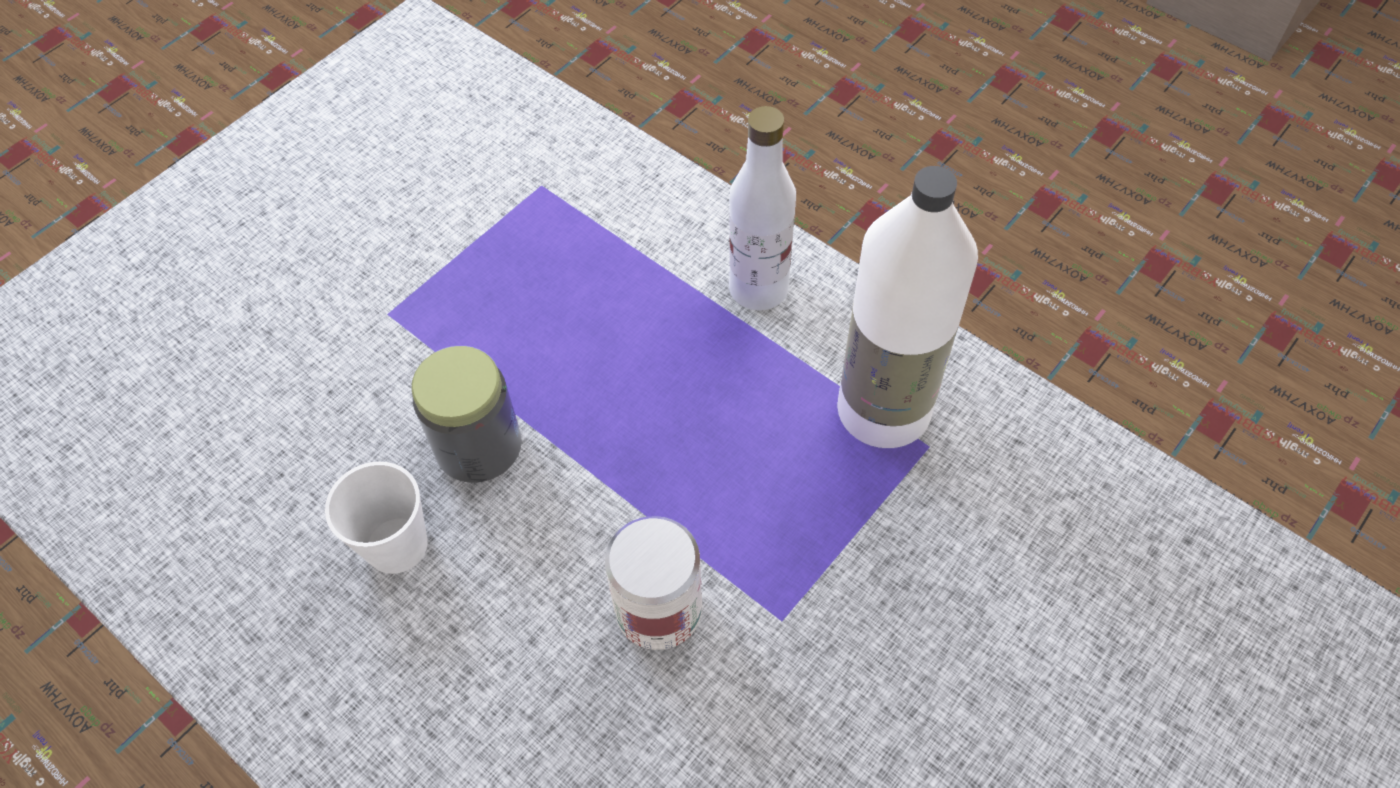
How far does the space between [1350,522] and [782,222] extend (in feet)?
4.308

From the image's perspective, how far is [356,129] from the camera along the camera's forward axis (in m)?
1.292

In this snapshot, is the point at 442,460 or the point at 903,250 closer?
the point at 903,250

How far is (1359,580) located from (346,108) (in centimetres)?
112.0

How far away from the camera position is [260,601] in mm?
1000

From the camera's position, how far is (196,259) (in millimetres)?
1199

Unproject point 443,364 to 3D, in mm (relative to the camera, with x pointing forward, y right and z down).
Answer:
(988, -218, -25)

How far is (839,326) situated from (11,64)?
7.137ft

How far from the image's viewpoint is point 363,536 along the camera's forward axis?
3.325 feet

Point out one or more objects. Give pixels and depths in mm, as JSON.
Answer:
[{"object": "jar", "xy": [466, 413], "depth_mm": 962}, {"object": "bottle", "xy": [906, 313], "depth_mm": 890}]

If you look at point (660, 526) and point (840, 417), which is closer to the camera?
point (660, 526)

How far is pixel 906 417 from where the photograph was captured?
102.3 centimetres

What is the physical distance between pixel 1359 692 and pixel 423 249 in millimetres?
944

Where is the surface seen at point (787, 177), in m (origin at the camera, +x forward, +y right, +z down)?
(1.027, 0.077, -0.191)

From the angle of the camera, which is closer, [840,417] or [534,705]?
[534,705]

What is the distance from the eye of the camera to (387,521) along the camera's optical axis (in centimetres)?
103.3

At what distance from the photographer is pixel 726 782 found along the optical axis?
2.997 ft

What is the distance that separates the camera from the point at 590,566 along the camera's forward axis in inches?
39.83
